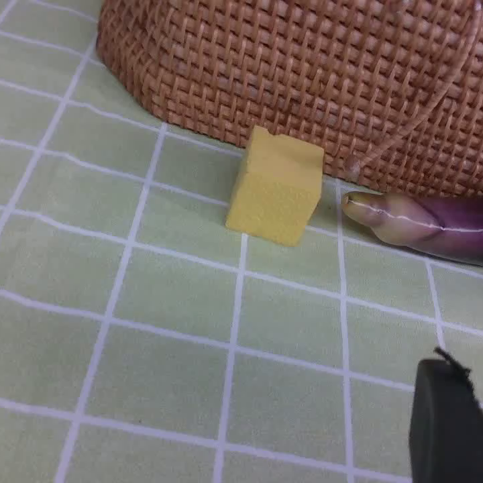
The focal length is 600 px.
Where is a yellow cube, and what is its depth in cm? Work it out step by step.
Pixel: (277, 186)
Edge pixels: (263, 237), (294, 138)
Span in the image = √((294 − 263)² + (237 − 138)²) = 104 px
Physical span ≈ 4.7 cm
Depth = focal length × physical span ÷ span in the image = 600 × 4.7 ÷ 104 = 27.1 cm
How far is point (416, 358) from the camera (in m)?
0.266
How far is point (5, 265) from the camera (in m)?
0.221
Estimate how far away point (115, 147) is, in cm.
28.9
